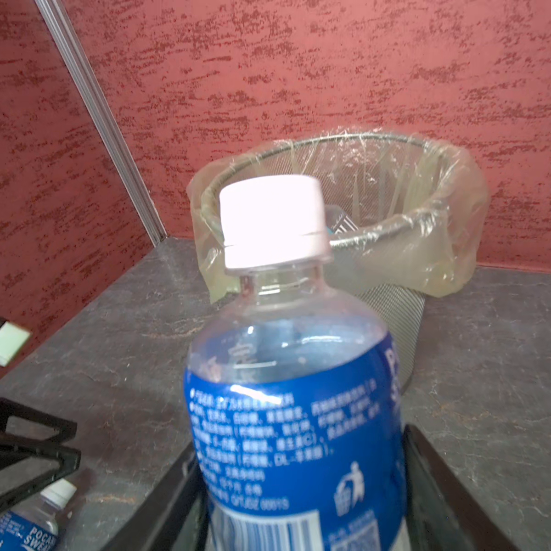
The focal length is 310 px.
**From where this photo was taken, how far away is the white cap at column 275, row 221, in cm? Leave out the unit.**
8.0

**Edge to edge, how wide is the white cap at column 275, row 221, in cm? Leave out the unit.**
2.8

